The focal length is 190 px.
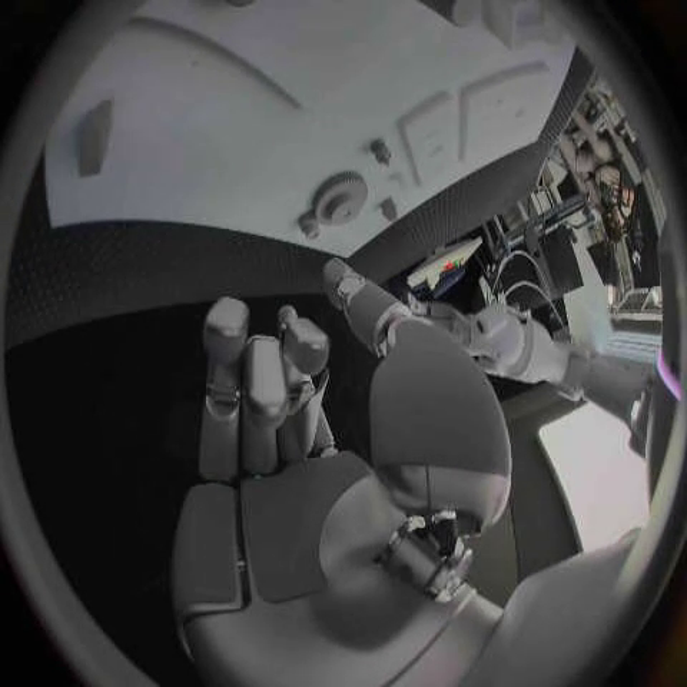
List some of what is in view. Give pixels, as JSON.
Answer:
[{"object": "board", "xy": [216, 143]}]

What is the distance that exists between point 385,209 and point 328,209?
0.303 ft

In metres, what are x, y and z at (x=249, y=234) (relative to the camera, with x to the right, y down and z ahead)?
(-0.094, -0.093, 0.180)

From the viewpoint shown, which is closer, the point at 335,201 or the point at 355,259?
the point at 335,201

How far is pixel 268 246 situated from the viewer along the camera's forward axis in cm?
22.0

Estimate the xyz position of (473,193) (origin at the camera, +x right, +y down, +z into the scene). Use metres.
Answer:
(0.264, -0.235, 0.281)

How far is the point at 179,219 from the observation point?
112mm

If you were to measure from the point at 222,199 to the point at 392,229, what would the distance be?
29.1 centimetres

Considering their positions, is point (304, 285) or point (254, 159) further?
point (304, 285)

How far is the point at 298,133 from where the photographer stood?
10.3cm

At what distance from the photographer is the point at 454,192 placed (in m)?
0.26

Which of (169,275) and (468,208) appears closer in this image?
(169,275)

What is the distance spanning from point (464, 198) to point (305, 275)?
0.34 meters

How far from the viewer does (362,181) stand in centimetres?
16.3

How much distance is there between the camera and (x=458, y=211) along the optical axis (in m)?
0.34

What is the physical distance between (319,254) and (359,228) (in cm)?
7.3

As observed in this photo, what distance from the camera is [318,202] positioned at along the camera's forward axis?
6.62 inches

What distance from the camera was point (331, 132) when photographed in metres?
0.11
